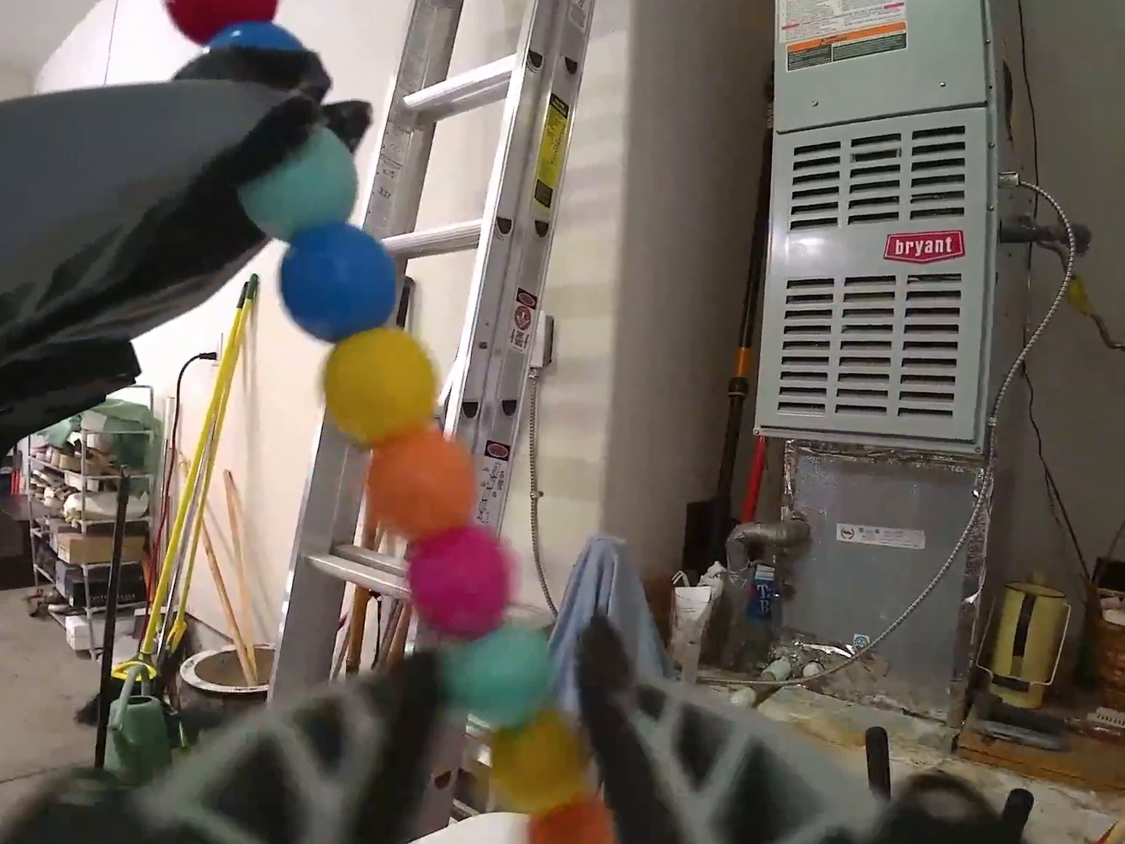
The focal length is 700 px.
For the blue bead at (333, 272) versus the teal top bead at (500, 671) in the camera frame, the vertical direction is up.
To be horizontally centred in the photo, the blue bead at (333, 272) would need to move right.
